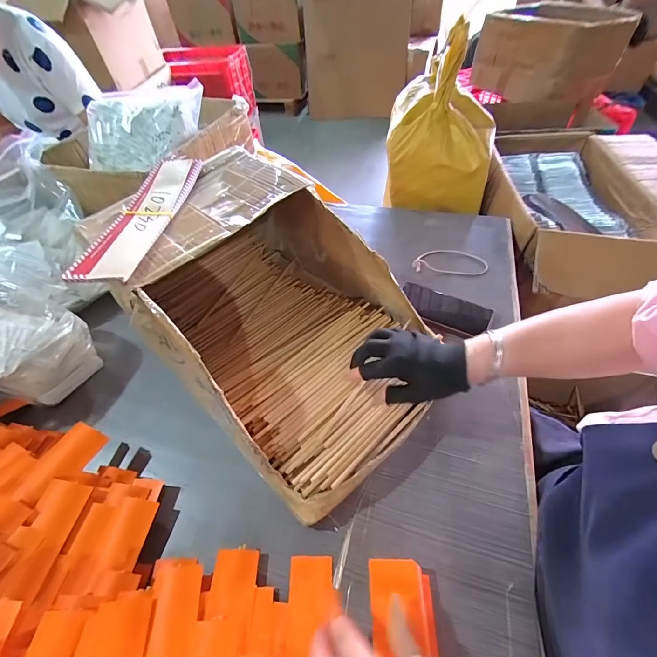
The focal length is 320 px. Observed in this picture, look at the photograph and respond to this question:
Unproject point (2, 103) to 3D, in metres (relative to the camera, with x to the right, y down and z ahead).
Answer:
(-1.059, -0.729, 1.035)

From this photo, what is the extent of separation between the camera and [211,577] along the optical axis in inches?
13.51

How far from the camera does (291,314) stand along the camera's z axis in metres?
0.557

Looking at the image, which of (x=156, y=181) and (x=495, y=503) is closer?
(x=495, y=503)

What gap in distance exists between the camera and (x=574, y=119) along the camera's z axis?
1105 millimetres

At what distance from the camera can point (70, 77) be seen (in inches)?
37.49

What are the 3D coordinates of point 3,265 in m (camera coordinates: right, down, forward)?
(-0.569, -0.110, 0.558)

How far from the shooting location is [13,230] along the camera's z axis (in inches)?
23.01

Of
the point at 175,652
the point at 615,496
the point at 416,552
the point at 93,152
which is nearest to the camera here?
the point at 615,496

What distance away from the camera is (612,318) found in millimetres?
318

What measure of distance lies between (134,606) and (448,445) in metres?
0.386

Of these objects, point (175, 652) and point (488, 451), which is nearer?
point (175, 652)

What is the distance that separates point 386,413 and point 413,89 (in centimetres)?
92.0

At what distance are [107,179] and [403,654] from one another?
0.751 metres

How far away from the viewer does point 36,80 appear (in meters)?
0.949

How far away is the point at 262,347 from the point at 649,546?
17.36 inches

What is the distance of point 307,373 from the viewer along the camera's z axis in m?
0.451

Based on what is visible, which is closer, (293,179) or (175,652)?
(175,652)

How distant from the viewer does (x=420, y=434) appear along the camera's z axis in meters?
0.437

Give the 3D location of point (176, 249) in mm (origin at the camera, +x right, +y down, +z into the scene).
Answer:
(-187, -98, 394)

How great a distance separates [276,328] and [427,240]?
434 mm

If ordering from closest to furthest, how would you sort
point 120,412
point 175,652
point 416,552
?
point 175,652 < point 416,552 < point 120,412

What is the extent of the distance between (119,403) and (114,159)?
21.02 inches
